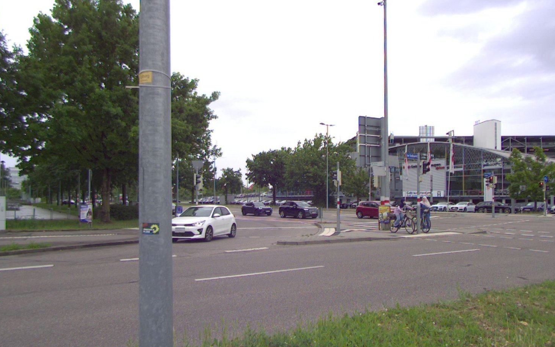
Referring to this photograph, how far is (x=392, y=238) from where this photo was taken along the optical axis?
44.7ft

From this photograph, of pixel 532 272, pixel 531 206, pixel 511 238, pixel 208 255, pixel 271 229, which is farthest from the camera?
pixel 531 206

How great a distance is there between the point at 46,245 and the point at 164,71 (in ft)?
38.8

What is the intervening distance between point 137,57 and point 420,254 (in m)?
9.34

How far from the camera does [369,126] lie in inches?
884

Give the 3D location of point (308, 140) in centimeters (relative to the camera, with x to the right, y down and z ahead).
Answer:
(535, -556, 6699)

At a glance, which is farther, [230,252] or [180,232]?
[180,232]

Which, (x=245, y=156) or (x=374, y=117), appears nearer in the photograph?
(x=374, y=117)

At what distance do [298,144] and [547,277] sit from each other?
65081 millimetres

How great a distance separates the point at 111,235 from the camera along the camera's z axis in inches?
567

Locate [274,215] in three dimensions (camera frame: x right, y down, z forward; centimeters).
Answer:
(-28, 384, 3535)

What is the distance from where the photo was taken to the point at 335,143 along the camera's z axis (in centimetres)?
6564

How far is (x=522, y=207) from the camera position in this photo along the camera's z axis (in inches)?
1608

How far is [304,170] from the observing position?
69709 millimetres

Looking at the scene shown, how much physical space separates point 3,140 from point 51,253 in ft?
59.2

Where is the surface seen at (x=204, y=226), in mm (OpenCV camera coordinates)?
(-2918, 2011, 14627)

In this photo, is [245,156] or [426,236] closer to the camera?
[426,236]

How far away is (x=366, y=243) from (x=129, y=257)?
7227 millimetres

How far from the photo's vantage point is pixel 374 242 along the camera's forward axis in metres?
12.3

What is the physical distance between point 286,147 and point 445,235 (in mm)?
60782

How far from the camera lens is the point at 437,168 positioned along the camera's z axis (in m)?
68.0

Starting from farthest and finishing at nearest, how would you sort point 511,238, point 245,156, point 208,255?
point 245,156, point 511,238, point 208,255

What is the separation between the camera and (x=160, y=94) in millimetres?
2066
